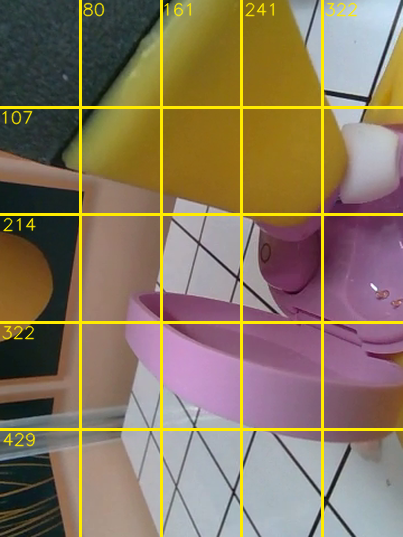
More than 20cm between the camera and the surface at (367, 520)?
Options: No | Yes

Yes

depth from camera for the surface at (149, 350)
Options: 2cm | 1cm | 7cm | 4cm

7cm

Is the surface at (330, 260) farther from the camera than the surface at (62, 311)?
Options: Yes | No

No

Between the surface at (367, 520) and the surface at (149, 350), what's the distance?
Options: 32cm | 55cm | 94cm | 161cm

32cm

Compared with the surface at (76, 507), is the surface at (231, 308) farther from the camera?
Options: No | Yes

No

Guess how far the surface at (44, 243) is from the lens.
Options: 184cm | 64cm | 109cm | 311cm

64cm

